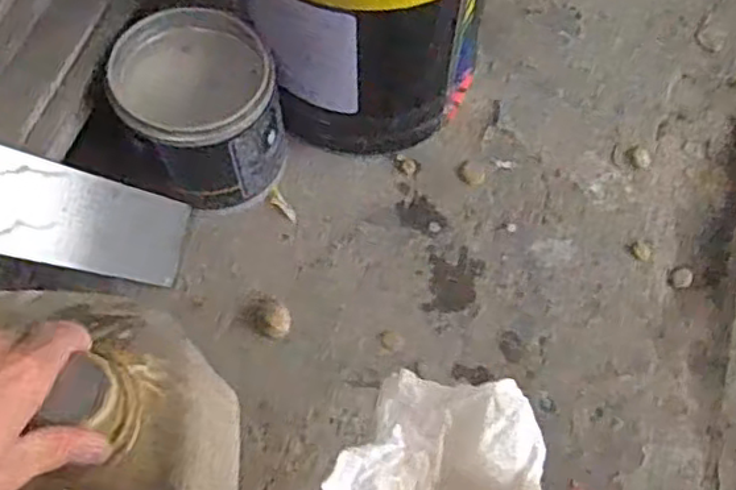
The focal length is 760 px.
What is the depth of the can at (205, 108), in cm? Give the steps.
Edge pixels: (194, 6), (194, 207)
Physical size ~ 20.8 cm
Size in the image = 207 - 6 = 201 px
Depth = focal length * physical size / size in the image = 760 * 20.8 / 201 = 78.6 cm
